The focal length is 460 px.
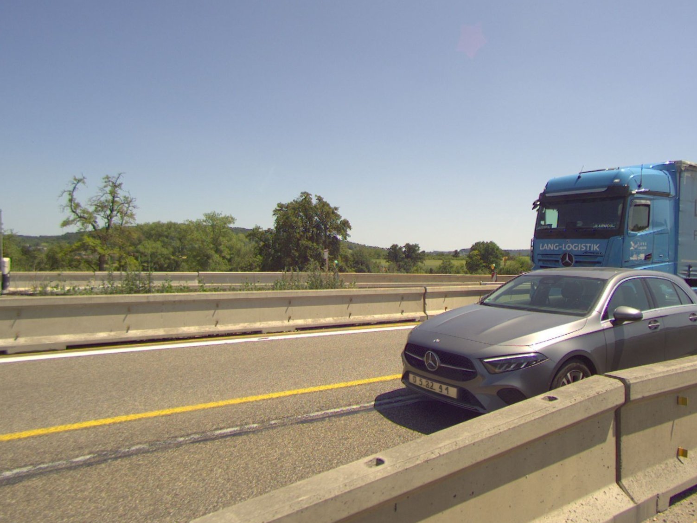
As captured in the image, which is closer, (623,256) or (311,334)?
(311,334)

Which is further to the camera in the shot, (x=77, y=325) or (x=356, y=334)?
(x=356, y=334)

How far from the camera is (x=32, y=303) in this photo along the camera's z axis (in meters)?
7.10

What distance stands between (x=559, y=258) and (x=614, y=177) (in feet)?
7.21

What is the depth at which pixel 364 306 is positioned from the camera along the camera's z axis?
10.5m

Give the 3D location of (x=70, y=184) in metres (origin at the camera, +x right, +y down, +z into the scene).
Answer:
(-23.64, -6.27, 39.19)

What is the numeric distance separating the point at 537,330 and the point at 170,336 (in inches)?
245

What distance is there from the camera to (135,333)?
25.3ft

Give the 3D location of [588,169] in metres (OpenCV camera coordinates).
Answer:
(6.24, -2.30, 11.74)

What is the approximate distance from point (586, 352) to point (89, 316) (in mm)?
7195

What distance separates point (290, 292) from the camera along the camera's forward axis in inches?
370

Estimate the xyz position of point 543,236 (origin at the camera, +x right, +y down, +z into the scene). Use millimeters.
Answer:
(5079, -612, 11830)

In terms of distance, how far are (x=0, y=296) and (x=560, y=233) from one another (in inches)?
455

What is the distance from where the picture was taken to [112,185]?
1642 inches

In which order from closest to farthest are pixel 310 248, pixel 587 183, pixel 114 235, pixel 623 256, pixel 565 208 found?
pixel 623 256 < pixel 587 183 < pixel 565 208 < pixel 114 235 < pixel 310 248

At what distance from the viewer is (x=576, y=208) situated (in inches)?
492

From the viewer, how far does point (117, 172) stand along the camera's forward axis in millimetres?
41896

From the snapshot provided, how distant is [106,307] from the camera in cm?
762

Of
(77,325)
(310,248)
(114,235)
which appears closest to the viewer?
(77,325)

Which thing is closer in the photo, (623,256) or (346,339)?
(346,339)

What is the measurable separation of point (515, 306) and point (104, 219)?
43.9 metres

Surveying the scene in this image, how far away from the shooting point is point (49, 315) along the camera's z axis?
23.5 feet

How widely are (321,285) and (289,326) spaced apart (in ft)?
3.64
